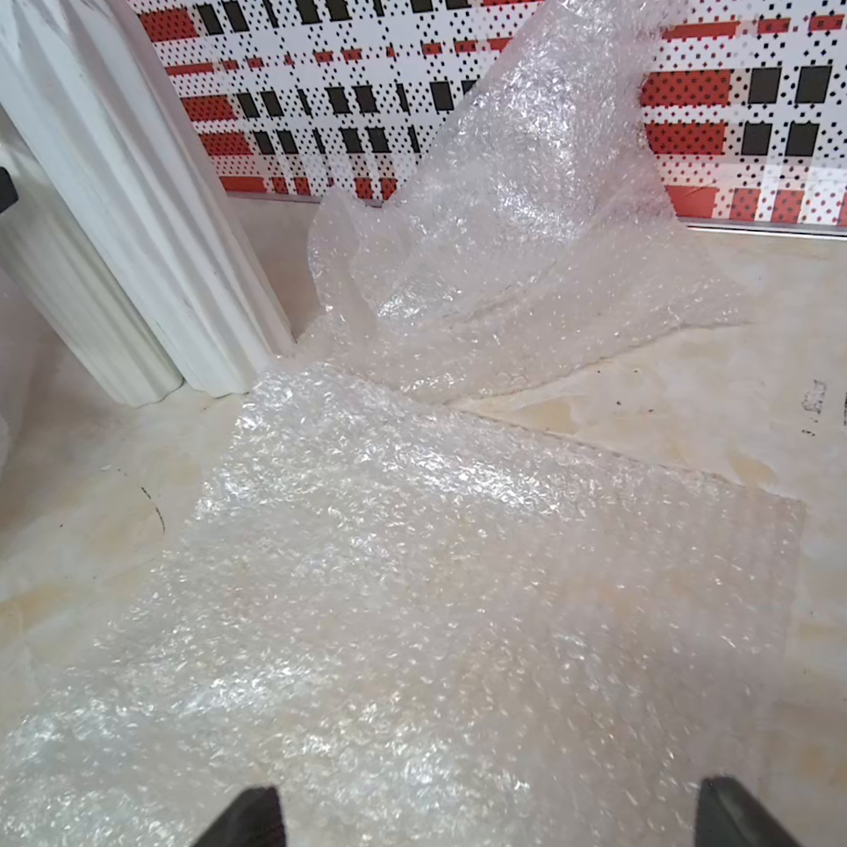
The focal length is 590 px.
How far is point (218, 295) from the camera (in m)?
0.366
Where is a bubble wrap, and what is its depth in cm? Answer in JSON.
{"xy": [525, 260], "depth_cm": 42.5}
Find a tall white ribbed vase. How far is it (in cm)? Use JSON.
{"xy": [75, 74], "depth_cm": 27.7}
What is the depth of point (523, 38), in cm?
40.4
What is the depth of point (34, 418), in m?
0.451
